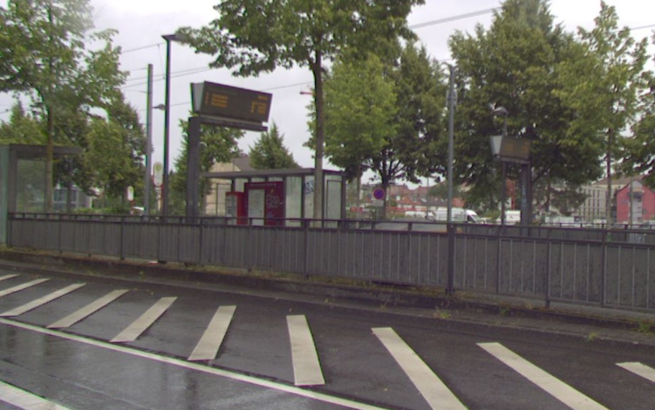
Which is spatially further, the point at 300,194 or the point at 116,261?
the point at 300,194

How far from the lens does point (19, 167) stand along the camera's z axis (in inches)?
792

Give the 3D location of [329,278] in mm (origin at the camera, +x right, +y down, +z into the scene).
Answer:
(55, 1069, 10843)

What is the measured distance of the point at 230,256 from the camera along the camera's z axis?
1269 cm

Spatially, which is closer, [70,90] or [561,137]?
[70,90]

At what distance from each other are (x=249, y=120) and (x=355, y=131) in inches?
522

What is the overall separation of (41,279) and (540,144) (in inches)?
910

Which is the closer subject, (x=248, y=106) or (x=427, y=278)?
(x=427, y=278)

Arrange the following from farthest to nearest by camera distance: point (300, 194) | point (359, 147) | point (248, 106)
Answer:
1. point (300, 194)
2. point (359, 147)
3. point (248, 106)

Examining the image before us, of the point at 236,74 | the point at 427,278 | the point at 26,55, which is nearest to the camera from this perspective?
the point at 427,278

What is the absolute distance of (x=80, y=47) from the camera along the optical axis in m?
19.7

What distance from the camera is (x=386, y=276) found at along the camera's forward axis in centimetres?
1004

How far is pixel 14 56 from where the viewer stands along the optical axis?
58.8ft

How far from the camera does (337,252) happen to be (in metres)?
10.8

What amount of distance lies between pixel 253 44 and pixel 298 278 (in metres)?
4.40

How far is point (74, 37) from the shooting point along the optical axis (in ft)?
61.2

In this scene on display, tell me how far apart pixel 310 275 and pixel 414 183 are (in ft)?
104

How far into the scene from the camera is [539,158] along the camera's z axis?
32800mm

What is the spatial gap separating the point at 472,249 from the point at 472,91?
25.0 metres

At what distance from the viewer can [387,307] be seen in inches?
372

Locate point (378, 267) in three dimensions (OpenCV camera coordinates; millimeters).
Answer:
(743, 876, 10222)

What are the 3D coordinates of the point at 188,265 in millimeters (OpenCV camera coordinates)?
(-2553, 1094, 13713)

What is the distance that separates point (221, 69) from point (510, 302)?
22.3 feet
